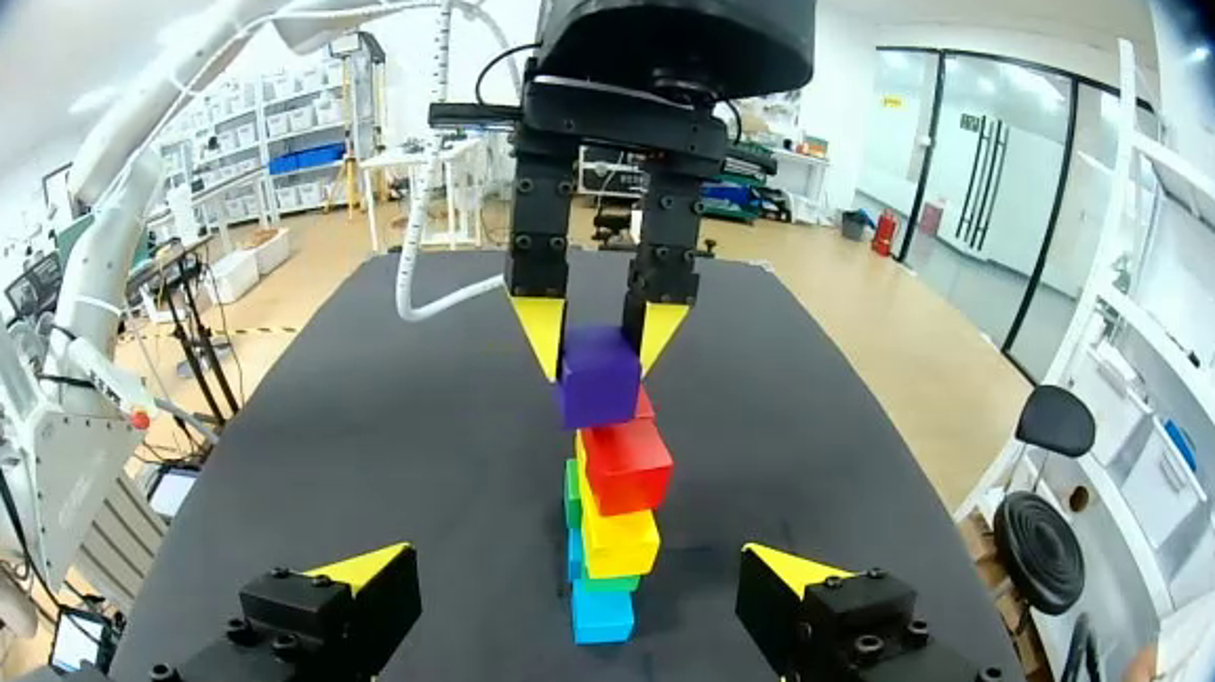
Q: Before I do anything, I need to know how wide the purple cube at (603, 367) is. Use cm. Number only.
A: 3
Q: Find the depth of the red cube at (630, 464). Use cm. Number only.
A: 19
